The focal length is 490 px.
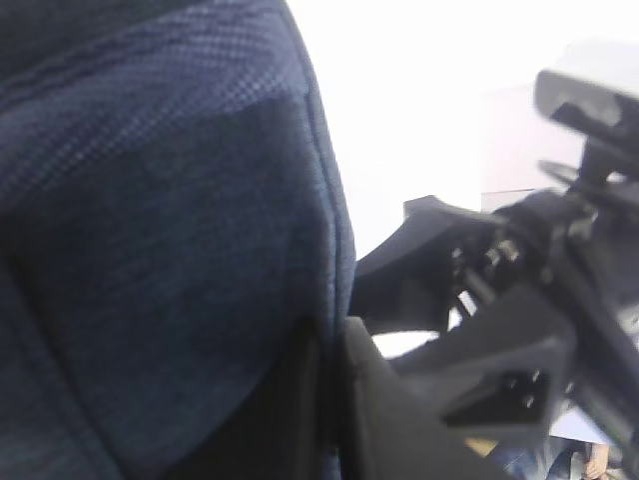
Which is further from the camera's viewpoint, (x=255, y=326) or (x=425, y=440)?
(x=255, y=326)

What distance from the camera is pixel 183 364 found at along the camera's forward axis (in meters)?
0.10

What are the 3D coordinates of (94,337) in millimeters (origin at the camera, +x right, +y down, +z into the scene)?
(-42, 21, 93)

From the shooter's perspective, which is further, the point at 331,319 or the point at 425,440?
the point at 331,319

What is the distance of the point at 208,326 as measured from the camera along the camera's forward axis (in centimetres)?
10.0

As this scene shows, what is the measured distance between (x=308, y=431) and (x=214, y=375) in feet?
0.12

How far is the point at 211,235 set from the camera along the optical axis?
95mm

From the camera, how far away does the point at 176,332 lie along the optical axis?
0.322 feet

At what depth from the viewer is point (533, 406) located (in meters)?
0.15

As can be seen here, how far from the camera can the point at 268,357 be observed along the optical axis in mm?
108

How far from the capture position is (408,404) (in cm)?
8.0

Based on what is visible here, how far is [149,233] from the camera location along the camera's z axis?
0.295 feet

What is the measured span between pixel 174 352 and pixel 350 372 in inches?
1.43

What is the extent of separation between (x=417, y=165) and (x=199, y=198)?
20.56 inches

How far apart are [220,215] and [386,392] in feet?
0.14

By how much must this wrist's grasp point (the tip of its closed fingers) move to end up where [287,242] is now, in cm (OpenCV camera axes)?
(-0.9, -3.1, -1.9)

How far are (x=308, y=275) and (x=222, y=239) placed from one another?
0.02 m

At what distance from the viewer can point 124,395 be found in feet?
0.33

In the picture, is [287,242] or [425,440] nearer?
[425,440]

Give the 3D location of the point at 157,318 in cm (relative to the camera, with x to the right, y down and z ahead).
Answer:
(-3.1, 1.8, 9.6)

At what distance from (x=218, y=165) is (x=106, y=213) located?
0.069ft

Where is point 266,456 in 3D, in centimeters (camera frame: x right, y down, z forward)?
(-0.7, 3.1, 6.5)

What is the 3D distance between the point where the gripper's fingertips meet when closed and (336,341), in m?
0.02
